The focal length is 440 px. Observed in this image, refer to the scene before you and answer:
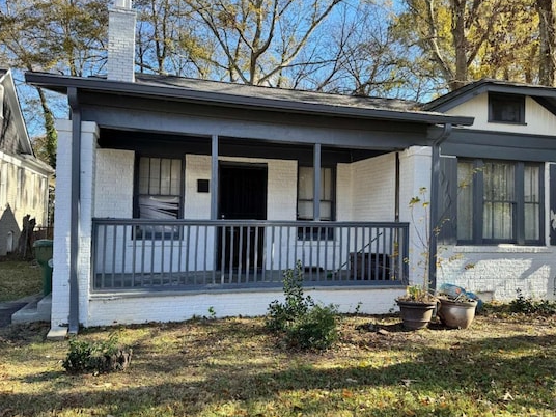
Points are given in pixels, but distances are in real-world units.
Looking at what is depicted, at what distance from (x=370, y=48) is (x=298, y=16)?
3673mm

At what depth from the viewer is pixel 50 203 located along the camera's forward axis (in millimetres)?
24732

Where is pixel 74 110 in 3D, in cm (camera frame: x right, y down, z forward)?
(-262, -126, 564)

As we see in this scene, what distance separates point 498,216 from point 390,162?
2225 millimetres

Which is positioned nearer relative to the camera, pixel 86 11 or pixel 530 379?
pixel 530 379

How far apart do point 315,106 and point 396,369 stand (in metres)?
3.74

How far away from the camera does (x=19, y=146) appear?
16960 millimetres

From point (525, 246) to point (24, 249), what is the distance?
14441mm

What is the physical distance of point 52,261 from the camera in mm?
6200

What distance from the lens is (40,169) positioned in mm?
19614

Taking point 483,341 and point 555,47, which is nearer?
point 483,341

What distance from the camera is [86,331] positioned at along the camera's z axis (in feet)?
19.0

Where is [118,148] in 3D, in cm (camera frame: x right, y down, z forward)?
(-297, -111, 819)

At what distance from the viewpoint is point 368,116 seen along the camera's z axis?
6.71 metres

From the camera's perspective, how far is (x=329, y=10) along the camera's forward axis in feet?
64.2

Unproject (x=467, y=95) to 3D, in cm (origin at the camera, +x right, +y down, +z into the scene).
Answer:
(336, -200, 774)

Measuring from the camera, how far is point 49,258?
679cm

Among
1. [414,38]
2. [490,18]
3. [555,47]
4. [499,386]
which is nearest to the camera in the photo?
[499,386]

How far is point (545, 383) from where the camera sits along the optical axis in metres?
4.29

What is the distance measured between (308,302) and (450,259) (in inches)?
92.9

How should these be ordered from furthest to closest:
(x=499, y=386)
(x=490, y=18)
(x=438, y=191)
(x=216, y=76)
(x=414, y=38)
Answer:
(x=216, y=76), (x=414, y=38), (x=490, y=18), (x=438, y=191), (x=499, y=386)

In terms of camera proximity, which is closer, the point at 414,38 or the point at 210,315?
the point at 210,315

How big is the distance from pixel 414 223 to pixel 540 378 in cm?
322
